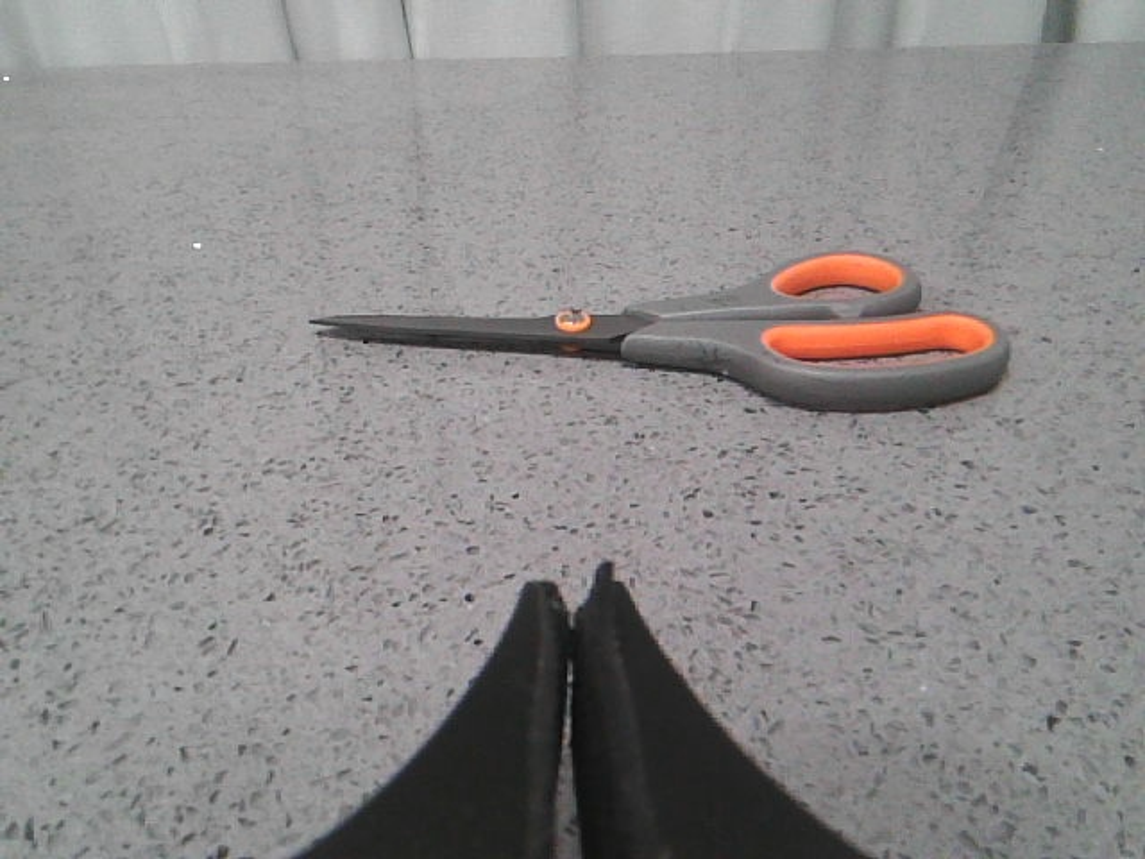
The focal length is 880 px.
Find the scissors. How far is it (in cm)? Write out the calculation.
Pixel: (800, 344)
Edge pixels: (331, 331), (999, 331)
Apparent size = 999 − 331 = 668 px
Actual size ≈ 19.4 cm
Depth = focal length × actual size ÷ apparent size = 880 × 19.4 ÷ 668 = 25.6 cm
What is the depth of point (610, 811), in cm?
7.4
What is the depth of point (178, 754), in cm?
15.3
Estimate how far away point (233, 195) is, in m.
0.368
